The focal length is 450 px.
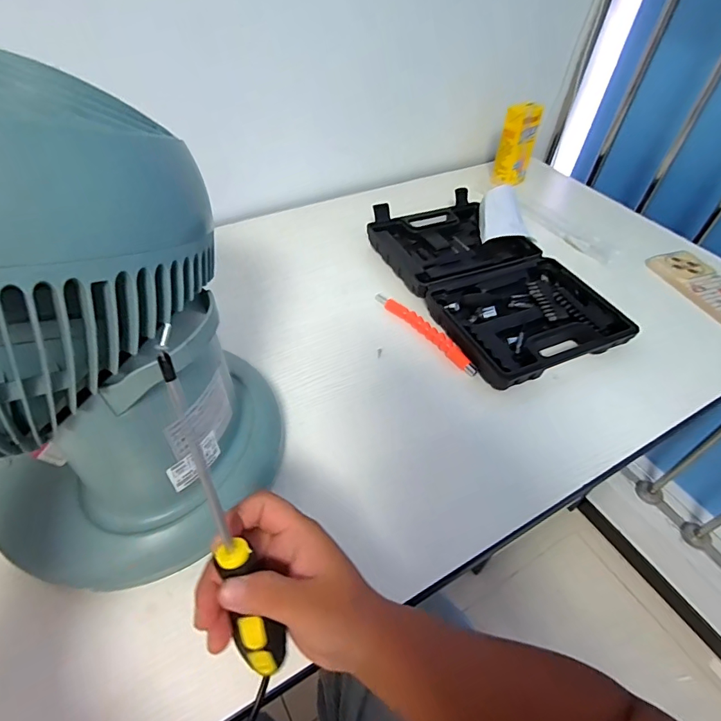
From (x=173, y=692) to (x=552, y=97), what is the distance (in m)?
1.12

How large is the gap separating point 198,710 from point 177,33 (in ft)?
3.54

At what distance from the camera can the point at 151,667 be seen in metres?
0.32

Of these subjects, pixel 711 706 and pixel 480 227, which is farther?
pixel 711 706

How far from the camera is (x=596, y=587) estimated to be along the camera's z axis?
1.12 m

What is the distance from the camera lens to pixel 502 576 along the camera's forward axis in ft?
3.67

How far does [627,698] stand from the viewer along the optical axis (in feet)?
1.00

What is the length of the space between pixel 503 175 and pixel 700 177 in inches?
13.97

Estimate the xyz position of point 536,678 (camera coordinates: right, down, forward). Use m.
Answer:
(0.122, 0.220, 0.308)

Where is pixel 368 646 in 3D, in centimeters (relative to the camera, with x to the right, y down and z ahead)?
(0.5, 16.5, 25.7)

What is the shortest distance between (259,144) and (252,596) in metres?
1.02

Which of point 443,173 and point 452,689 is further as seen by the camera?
point 443,173

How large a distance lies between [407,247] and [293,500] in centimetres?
42.6

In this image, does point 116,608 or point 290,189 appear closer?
point 116,608

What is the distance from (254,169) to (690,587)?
56.02 inches

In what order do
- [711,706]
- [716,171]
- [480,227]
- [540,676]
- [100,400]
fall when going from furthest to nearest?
1. [711,706]
2. [716,171]
3. [480,227]
4. [540,676]
5. [100,400]

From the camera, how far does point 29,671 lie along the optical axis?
311 mm

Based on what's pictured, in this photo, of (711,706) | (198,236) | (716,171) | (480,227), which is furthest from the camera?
(711,706)

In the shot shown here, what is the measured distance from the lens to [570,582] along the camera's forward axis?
3.694ft

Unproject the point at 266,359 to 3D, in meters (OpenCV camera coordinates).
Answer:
(-0.109, -0.001, 0.517)

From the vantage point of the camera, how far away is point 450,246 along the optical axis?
668mm

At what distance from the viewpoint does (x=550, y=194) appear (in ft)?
3.20

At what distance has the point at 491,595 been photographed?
1.09m
